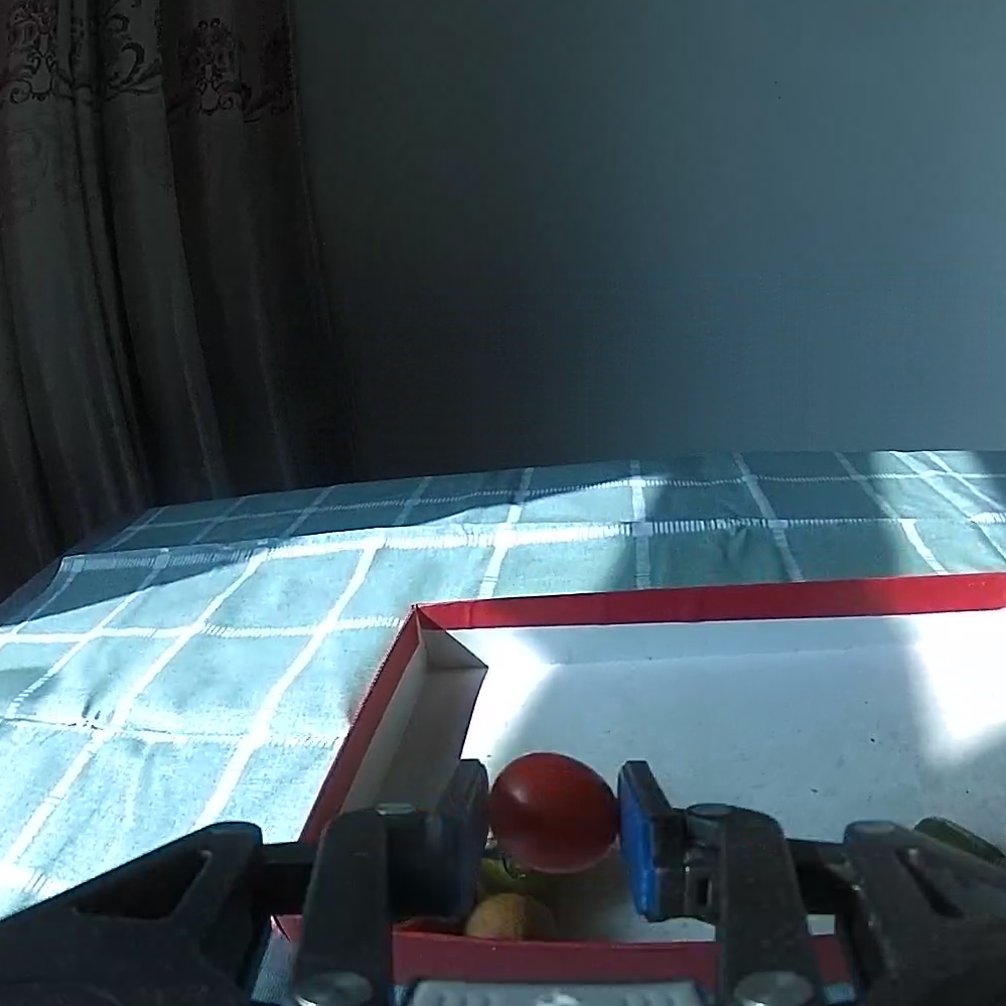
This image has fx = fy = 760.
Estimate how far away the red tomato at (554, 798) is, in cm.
15.6
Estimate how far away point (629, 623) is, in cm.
35.0
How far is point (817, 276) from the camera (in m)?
0.987
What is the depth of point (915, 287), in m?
0.942
